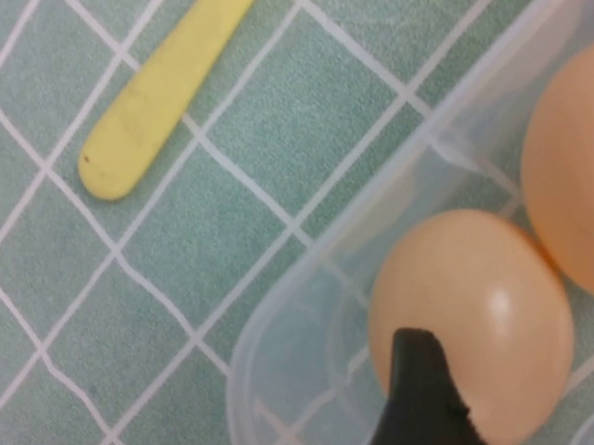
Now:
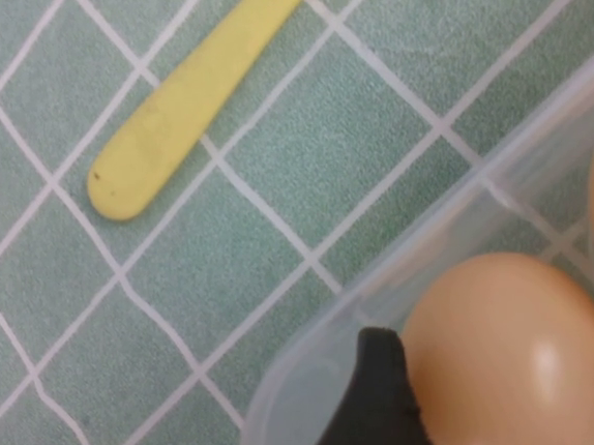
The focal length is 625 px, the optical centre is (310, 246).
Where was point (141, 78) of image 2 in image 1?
[122, 62]
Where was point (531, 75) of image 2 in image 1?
[487, 39]
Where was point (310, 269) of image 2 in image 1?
[293, 236]
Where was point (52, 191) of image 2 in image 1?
[46, 176]
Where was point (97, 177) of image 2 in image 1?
[87, 160]
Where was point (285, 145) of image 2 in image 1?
[262, 119]
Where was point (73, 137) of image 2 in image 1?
[63, 123]
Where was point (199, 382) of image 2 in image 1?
[196, 347]
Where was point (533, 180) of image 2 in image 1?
[493, 139]
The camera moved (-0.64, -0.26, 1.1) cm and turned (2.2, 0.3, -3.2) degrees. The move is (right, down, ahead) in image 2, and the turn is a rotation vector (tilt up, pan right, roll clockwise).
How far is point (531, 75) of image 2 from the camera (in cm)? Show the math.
In image 1: (487, 39)
Lens distortion: small
Corrected for the turn = (487, 39) rotated by (-2.2, -0.3, 3.2) degrees = (492, 76)
Shift in x = 492 - 531 = -39 px
Pixels from centre = 492 - 310 = 182 px
Depth = (focal length * move right - pixels from centre * move ahead) / shift = (625 * (-0.64) - 182 * 1.1) / (-39) = (-400 - 200.2) / (-39) = -600.2 / (-39) = 15.4 cm
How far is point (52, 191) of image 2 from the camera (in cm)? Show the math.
In image 1: (46, 176)
Lens distortion: small
Corrected for the turn = (46, 176) rotated by (-2.2, -0.3, 3.2) degrees = (47, 185)
Shift in y = 185 - 191 = -6 px, too small to triangulate
Estimated depth ≈ 20.9 cm
